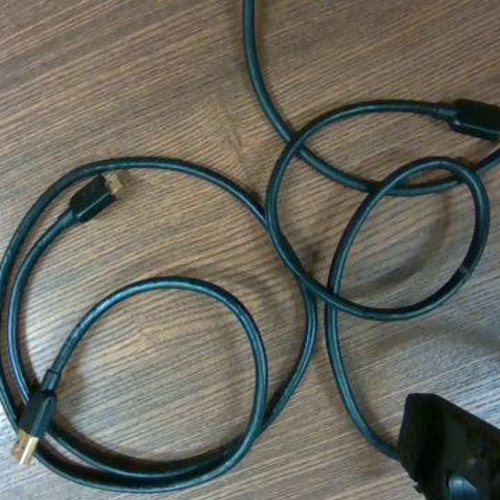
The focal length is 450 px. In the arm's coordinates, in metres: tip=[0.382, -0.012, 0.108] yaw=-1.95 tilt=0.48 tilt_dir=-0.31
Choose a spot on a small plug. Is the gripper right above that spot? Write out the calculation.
Small plug: at (96, 195)
Where the gripper would land: (205, 335)
Offset right in the image ≈ -0.051 m
Offset up in the image ≈ 0.065 m
Image right, in the arm's axes = (cos(yaw), sin(yaw)) = (cos(-1.95), sin(-1.95)) = (-0.370, -0.929)
Image up, in the arm's axes = (-sin(yaw), cos(yaw)) = (0.929, -0.370)
Move = offset right * image right + offset up * image up = -0.051 * (-0.370, -0.929) + 0.065 * (0.929, -0.370) = (0.079, 0.023) m
New position = tip + move = (0.382, -0.012) + (0.079, 0.023) = (0.461, 0.011) m
Length of the move = sqrt(0.079^2 + 0.023^2) = 0.082 m
Lined up (within 0.02 m)? 0.082 >= 0.02, so no
